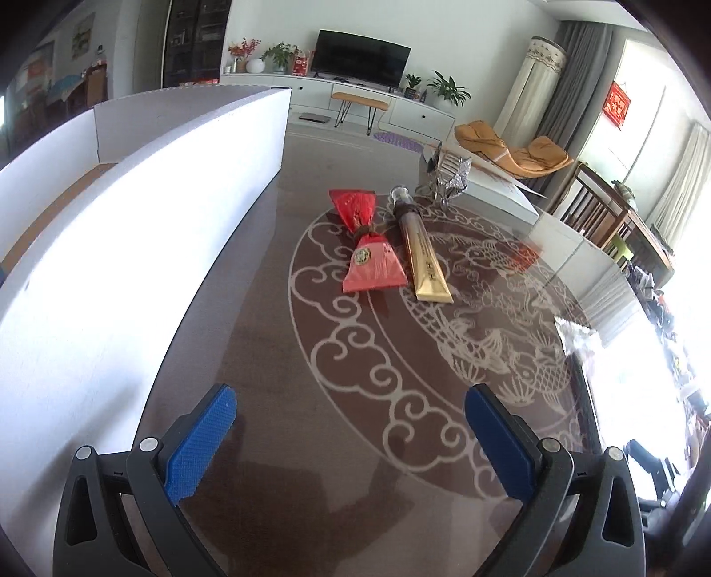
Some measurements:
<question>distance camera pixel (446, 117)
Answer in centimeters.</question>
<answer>206.7 centimeters.</answer>
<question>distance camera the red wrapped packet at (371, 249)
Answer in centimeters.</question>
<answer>18.5 centimeters.</answer>
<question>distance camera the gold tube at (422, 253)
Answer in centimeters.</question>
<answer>22.0 centimeters.</answer>
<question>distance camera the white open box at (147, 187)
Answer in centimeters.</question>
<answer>8.0 centimeters.</answer>
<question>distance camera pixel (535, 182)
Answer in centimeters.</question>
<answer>189.5 centimeters.</answer>
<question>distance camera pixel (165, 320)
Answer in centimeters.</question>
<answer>12.4 centimeters.</answer>
